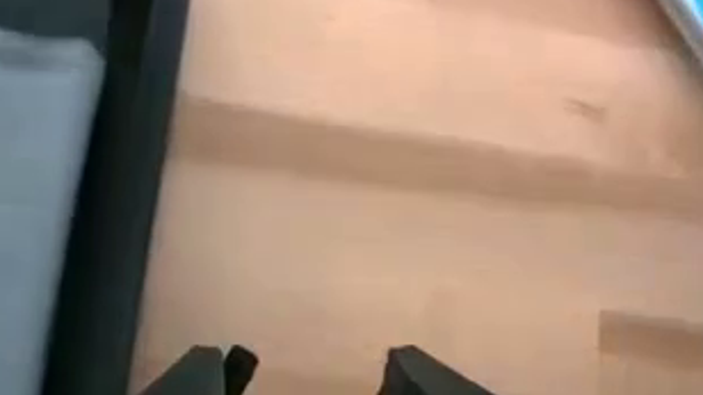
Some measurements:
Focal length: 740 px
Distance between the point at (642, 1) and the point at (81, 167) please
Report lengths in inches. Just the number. 7.5
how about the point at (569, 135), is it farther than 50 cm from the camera No.
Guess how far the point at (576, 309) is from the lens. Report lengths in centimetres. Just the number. 23.3
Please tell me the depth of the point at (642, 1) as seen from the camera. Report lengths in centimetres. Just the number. 26.6
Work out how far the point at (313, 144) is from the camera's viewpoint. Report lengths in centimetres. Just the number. 21.9
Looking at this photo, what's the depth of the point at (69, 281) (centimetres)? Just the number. 19.6
